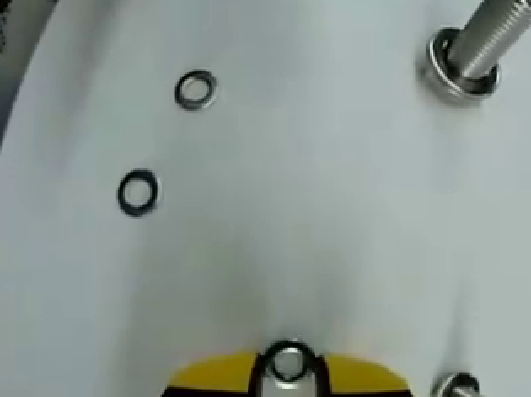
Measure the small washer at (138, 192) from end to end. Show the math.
Real size ≈ 1.9 cm
Edges: (138, 170), (138, 216)
Size in the image = 216 - 170 = 46 px
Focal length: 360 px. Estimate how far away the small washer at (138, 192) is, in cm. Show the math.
Depth = focal length · real size / size in the image = 360 · 1.9 / 46 = 14.9 cm
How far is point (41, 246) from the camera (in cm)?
13.4
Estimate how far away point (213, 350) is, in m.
0.125
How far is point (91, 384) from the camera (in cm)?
12.2
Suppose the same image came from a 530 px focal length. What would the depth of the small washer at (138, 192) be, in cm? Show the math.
Depth = focal length · real size / size in the image = 530 · 1.9 / 46 = 21.9 cm
